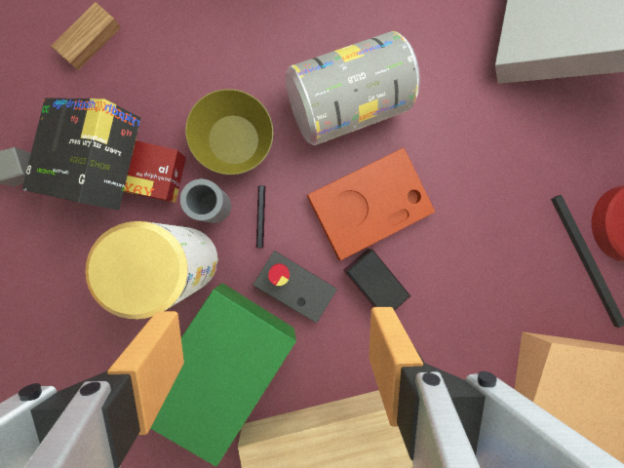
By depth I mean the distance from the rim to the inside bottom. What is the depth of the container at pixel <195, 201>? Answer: around 5.1 cm
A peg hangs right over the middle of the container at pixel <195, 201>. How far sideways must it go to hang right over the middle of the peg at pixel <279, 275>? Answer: around 9.7 cm
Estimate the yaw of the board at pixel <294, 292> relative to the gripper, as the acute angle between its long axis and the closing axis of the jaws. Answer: around 32 deg
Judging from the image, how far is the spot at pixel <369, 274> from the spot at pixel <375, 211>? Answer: around 6.7 cm
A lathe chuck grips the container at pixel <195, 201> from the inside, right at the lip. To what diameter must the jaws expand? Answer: around 2.6 cm
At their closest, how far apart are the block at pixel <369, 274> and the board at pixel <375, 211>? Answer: around 0.3 cm
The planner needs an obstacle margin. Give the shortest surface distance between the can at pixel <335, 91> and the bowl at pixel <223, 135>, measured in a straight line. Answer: around 2.7 cm
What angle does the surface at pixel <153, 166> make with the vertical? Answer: around 90 deg
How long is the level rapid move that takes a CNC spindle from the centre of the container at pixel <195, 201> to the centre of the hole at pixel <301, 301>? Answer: around 13.3 cm
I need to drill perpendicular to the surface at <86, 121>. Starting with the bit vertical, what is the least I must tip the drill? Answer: around 29 deg
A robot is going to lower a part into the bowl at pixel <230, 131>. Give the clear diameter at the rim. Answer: around 8.1 cm
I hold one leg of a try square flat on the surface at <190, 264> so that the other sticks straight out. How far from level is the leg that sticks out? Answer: around 1 deg
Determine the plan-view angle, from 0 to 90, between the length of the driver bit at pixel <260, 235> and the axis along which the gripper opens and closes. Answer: around 87 deg
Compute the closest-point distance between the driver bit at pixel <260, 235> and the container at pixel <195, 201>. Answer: around 2.7 cm
